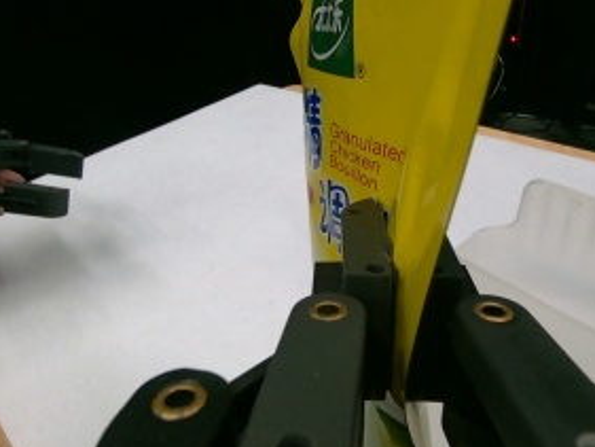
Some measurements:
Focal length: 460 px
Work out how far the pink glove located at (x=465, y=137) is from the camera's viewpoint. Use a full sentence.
I don't see the pink glove anywhere in the frame.
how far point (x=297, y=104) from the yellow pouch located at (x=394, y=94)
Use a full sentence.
A string stretched from point (x=297, y=104) to the yellow pouch located at (x=394, y=94) would measure 59.6 cm.
